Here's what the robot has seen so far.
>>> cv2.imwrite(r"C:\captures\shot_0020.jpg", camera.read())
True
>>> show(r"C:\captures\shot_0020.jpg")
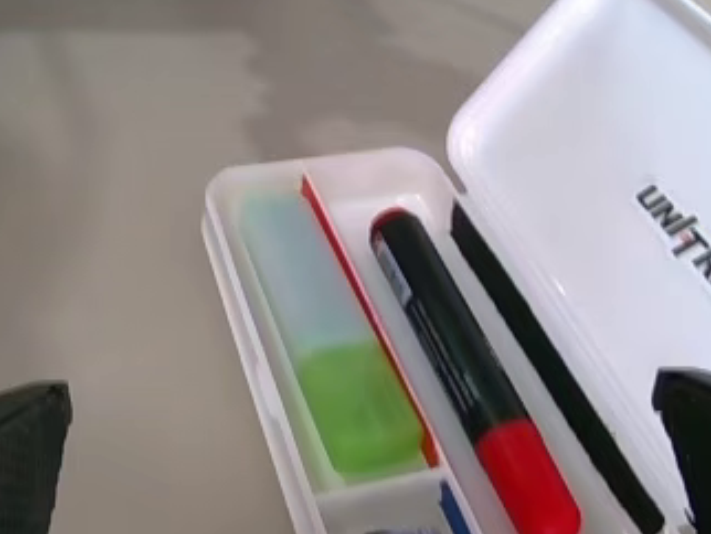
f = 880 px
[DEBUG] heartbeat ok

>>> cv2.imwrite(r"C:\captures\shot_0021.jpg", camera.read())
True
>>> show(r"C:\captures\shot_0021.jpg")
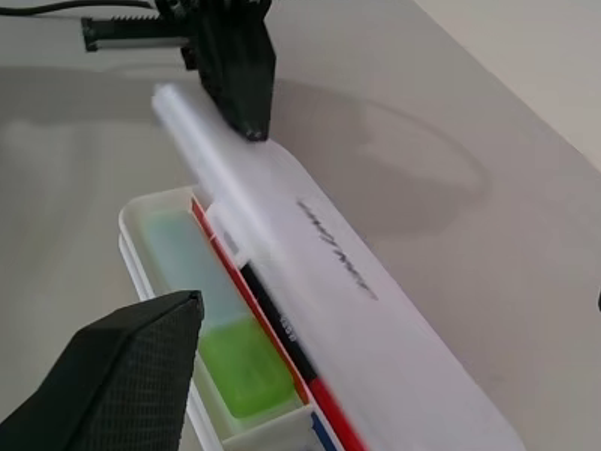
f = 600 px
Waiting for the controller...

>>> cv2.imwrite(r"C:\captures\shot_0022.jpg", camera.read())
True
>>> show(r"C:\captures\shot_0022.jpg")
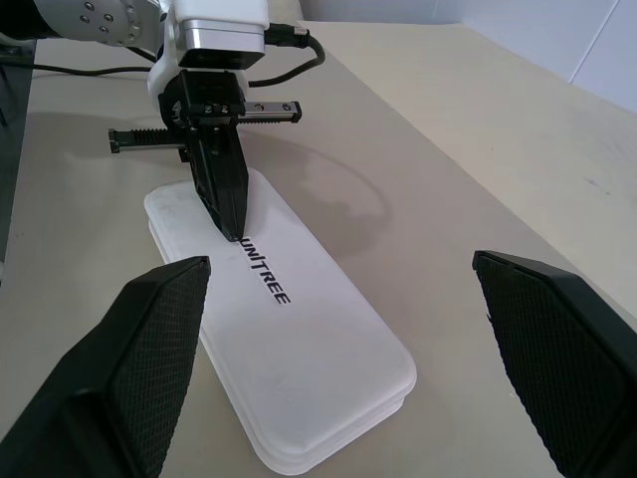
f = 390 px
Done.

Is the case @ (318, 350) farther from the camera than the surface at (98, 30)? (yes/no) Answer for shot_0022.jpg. no
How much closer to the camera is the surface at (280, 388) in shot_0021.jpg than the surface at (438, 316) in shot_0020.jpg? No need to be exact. 0.05 m
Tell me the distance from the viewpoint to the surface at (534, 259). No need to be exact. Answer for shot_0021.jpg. about 0.31 m
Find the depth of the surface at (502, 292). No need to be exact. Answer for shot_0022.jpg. about 0.09 m
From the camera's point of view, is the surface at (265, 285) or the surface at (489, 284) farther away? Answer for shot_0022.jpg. the surface at (265, 285)
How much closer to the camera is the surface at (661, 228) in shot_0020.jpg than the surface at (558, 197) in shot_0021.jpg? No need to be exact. 0.09 m
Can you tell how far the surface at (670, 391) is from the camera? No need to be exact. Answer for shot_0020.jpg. about 0.10 m
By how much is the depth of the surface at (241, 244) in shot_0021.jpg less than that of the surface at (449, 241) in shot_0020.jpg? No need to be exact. 0.07 m
